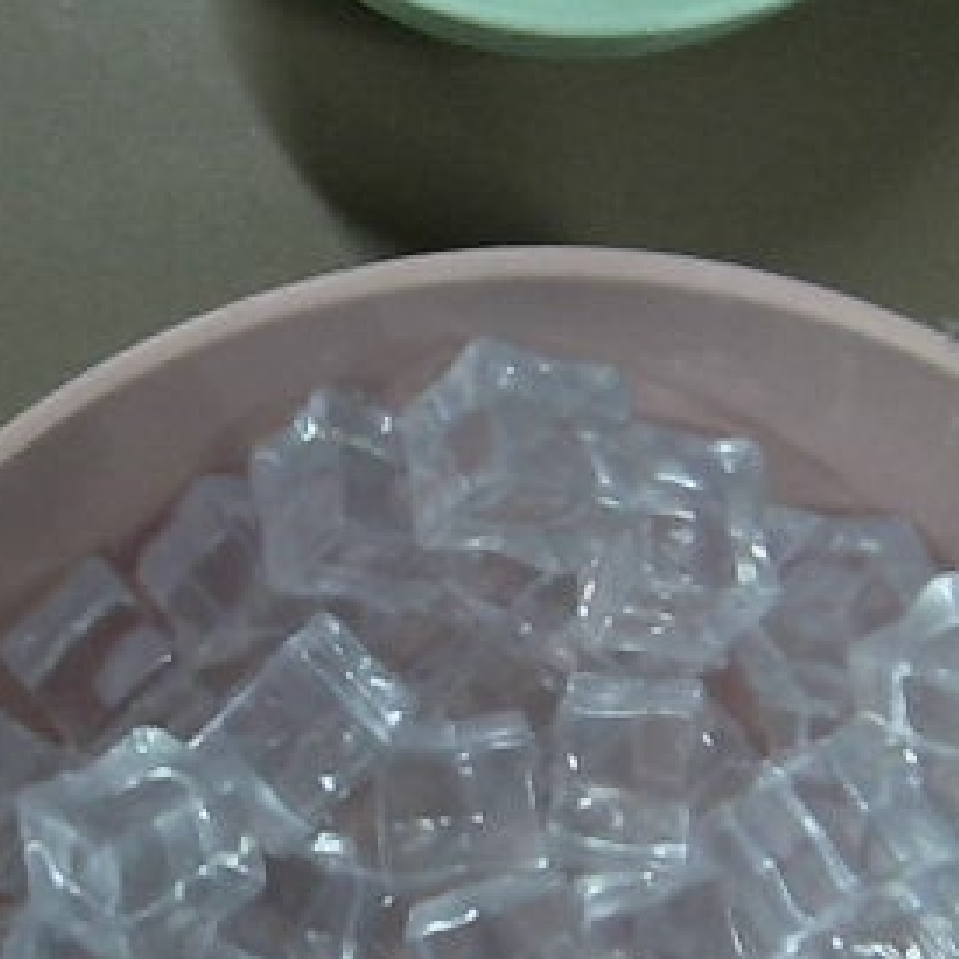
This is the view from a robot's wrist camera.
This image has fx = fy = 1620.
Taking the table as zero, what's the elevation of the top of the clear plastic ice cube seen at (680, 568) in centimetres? It reaches 7.0 centimeters.
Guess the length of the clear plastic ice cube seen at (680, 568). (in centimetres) Best guess, 3.1 centimeters.
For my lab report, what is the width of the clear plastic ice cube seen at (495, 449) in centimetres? About 2.5 centimeters across.
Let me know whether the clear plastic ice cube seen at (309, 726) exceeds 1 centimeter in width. yes
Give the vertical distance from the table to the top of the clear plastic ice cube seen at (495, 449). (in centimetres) It reaches 7.9 centimeters.
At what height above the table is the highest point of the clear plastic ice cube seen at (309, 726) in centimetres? It reaches 6.2 centimeters.
